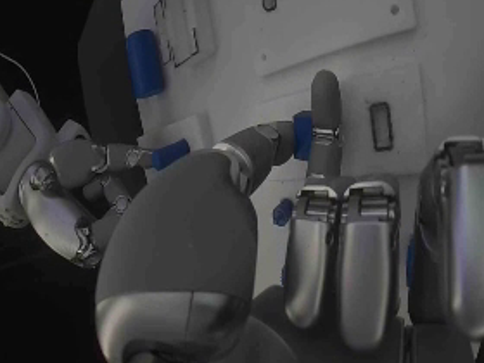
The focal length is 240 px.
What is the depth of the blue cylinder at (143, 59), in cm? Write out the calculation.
Real size ≈ 5.6 cm
Edges: (139, 32), (150, 95)
Size in the image = √((150 − 139)² + (95 − 32)²) = 64 px
Depth = focal length × real size ÷ size in the image = 240 × 5.6 ÷ 64 = 21.0 cm
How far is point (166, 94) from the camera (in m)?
0.238
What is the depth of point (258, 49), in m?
0.159
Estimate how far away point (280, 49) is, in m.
0.150
